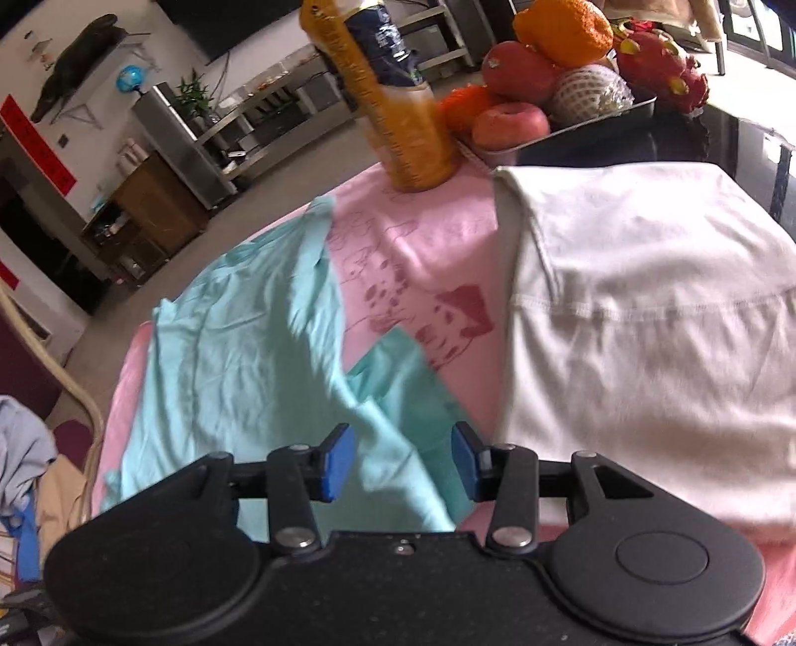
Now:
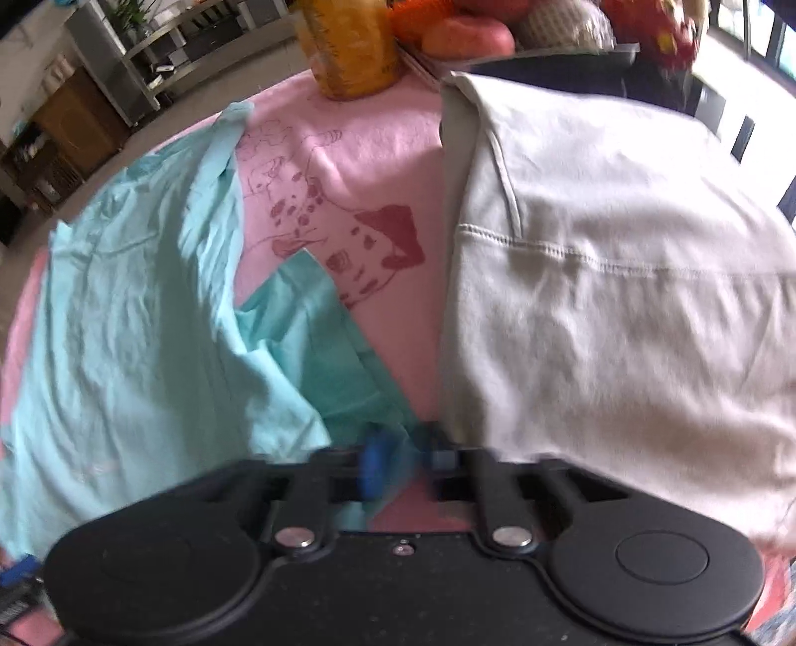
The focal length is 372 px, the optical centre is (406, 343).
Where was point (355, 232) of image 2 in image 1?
[437, 310]
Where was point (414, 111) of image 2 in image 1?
[474, 198]
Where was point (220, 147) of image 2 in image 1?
[313, 239]
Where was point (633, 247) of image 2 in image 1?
[647, 296]
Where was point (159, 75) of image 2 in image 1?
[232, 160]
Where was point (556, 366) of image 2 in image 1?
[589, 398]
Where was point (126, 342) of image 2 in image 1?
[242, 402]
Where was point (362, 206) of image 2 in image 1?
[441, 288]
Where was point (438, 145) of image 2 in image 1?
[496, 229]
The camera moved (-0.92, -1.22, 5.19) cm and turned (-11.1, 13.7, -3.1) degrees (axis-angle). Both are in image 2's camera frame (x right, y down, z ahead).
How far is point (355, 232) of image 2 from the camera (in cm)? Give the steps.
Same point in image 1: (437, 310)
Lens distortion: small
Without the rotation = (437, 310) rotated by (11.1, -13.7, 3.1) degrees = (351, 234)
Shift in x = 351 - 355 = -4 px, too small to triangulate
Depth ≈ 22.4 cm
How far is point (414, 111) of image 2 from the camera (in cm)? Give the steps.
Same point in image 1: (474, 198)
Lens distortion: too large to triangulate
Depth ≈ 27.5 cm
